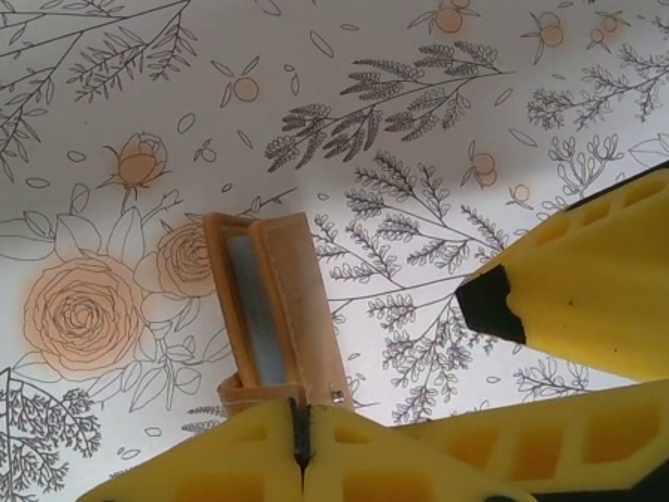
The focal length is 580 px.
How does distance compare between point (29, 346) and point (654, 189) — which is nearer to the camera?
point (654, 189)

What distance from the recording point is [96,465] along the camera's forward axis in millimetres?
192

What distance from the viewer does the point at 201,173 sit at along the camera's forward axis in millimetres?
205

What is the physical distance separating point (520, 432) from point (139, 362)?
0.142 meters

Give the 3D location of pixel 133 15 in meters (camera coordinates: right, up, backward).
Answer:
(-0.072, 0.085, -0.200)

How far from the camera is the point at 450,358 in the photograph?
0.230 m

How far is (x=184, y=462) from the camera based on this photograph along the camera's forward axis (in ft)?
0.234

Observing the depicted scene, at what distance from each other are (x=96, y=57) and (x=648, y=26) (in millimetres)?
237

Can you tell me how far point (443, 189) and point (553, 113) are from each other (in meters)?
0.061

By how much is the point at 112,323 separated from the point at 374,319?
0.095m

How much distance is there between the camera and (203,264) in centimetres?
20.4

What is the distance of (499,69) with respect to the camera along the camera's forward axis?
0.241 m

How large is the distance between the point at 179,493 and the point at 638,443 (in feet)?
0.198

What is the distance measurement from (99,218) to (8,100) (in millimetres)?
50

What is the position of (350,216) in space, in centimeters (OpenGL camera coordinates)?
(0.6, 1.3, -22.1)

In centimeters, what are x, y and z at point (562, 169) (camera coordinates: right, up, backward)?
(9.5, 3.4, -24.8)

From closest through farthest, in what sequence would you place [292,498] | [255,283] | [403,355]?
[292,498]
[255,283]
[403,355]

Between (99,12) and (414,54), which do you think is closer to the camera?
(99,12)

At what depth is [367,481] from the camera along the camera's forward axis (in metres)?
0.071

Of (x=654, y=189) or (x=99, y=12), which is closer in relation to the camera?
(x=654, y=189)

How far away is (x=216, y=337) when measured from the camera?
0.673 ft

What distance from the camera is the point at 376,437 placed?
0.079 meters

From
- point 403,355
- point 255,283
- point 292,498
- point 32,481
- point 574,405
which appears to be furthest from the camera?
point 403,355
